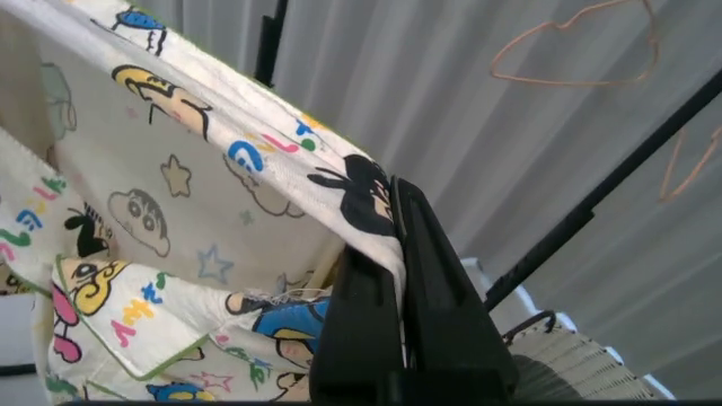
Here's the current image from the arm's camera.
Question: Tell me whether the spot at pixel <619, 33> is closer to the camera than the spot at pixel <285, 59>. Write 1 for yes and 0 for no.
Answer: 1

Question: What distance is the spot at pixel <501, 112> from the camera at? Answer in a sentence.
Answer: It's about 116.3 centimeters away.

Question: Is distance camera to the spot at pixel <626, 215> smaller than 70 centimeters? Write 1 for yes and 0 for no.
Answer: 0

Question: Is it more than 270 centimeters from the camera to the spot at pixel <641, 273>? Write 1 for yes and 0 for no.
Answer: 0

